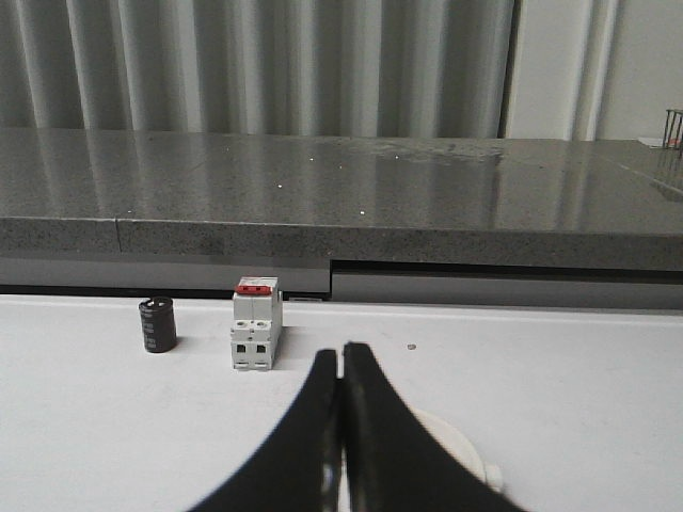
How far does the point at <509, 16> sit from the point at <56, 355> (centimetres)? No need to be exact. Just the number.
98
For this image, determine the depth of the point at <282, 93>. In centimetres, please. No need to be exact. Just the number.
114
The point at <391, 348> or the point at <634, 60>, farther from camera?
point at <634, 60>
The point at <651, 426> — depth (centimetres)? No need to be exact. Just the number.
41
Estimate the distance that separates the point at <634, 60> and the point at <226, 426>. In centimetres, please. No need to be exact. Just the number.
106
